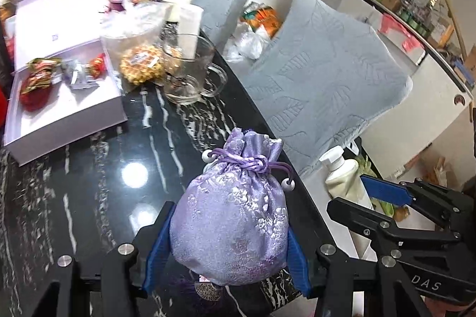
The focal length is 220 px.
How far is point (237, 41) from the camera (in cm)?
177.7
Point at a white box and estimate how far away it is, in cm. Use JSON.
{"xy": [65, 26], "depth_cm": 33.6}
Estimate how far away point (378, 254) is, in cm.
9.1
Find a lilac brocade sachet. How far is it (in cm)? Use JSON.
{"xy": [230, 220], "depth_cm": 8.7}
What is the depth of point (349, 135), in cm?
46.9
